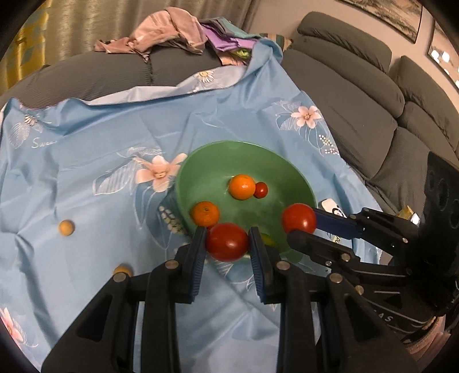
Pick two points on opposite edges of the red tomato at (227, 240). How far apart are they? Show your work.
True span ≈ 2.5 cm
Edges: (227, 222), (227, 261)
Span in pixels = 261 − 222 = 39 px
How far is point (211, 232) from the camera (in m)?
0.108
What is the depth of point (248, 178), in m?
0.293
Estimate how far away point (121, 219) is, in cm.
22.9
